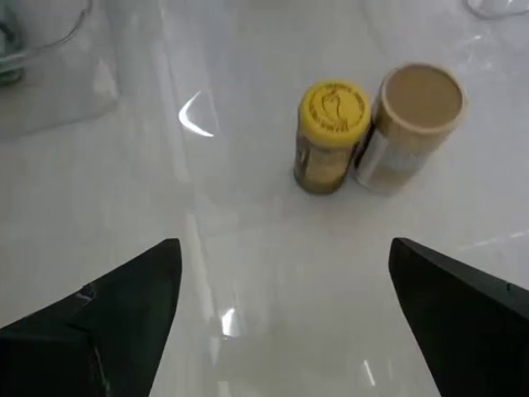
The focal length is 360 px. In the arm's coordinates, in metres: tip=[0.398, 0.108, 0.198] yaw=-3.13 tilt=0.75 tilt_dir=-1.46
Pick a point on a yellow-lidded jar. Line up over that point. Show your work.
Yellow-lidded jar: pixel (332, 135)
Where the gripper would land: (295, 314)
Gap right in the picture ≈ 0.028 m
Gap up in the picture ≈ 0.105 m
Picture right, in the arm's axes = (cos(yaw), sin(yaw)) = (cos(-3.13), sin(-3.13)) = (-1.000, -0.012)
Picture up, in the arm's axes = (-sin(yaw), cos(yaw)) = (0.012, -1.000)
Move = gap right × picture right + gap up × picture up = 0.028 × (-1.000, -0.012) + 0.105 × (0.012, -1.000) = (-0.027, -0.105) m
Goal = tip + move = (0.398, 0.108) + (-0.027, -0.105) = (0.371, 0.003) m
Distance to move = √((-0.027)² + (-0.105)²) = 0.108 m
Lined up before the move (within 0.02 m)? 0.108 ≥ 0.02, so no
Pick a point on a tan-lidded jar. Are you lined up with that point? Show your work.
Tan-lidded jar: pixel (411, 125)
Where the gripper would land: (295, 314)
Gap right in the picture ≈ 0.079 m
Gap up in the picture ≈ 0.108 m
Picture right, in the arm's axes = (cos(yaw), sin(yaw)) = (cos(-3.13), sin(-3.13)) = (-1.000, -0.012)
Picture up, in the arm's axes = (-sin(yaw), cos(yaw)) = (0.012, -1.000)
Move = gap right × picture right + gap up × picture up = 0.079 × (-1.000, -0.012) + 0.108 × (0.012, -1.000) = (-0.078, -0.109) m
Goal = tip + move = (0.398, 0.108) + (-0.078, -0.109) = (0.320, -0.001) m
Distance to move = √((-0.078)² + (-0.109)²) = 0.134 m
Lined up (within 0.02 m)? 0.134 ≥ 0.02, so no
